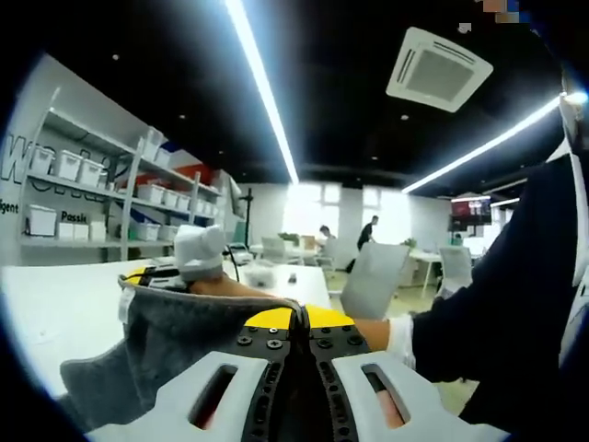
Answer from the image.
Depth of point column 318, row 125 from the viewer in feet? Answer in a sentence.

That's 9.7 feet.

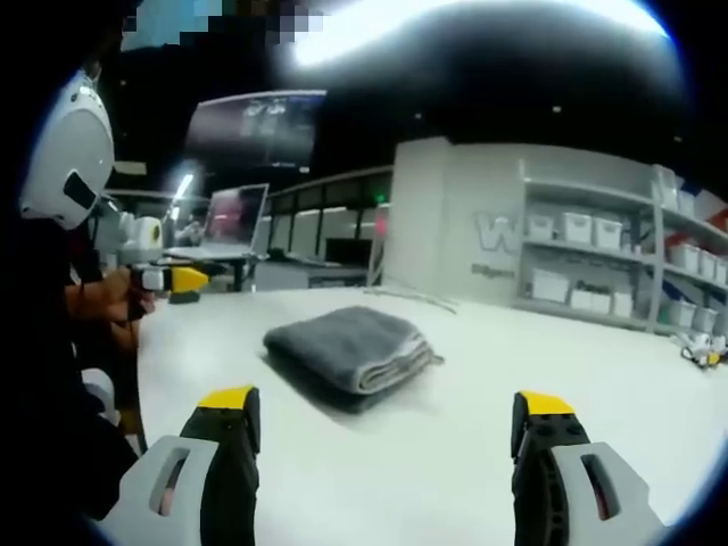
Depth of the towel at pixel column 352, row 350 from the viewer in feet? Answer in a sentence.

That's 0.9 feet.

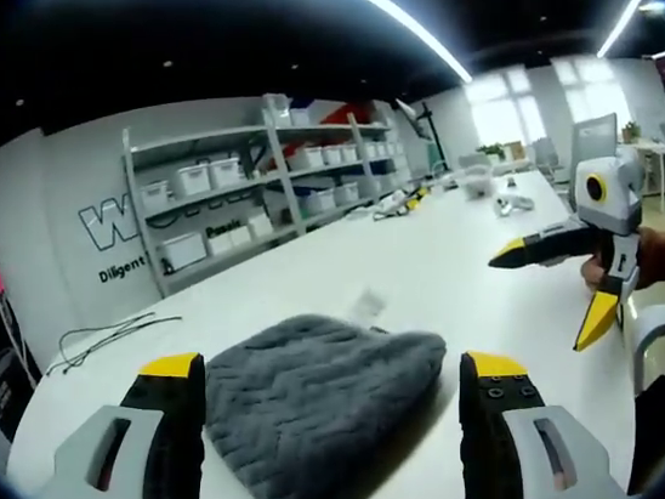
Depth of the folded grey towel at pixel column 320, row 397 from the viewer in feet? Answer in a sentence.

That's 0.5 feet.

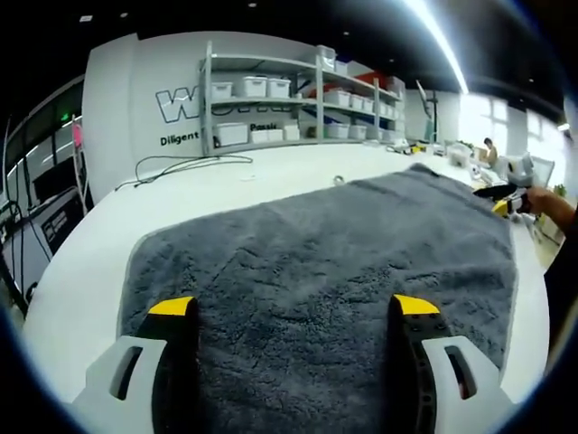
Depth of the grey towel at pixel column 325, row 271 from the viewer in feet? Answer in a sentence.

That's 0.5 feet.

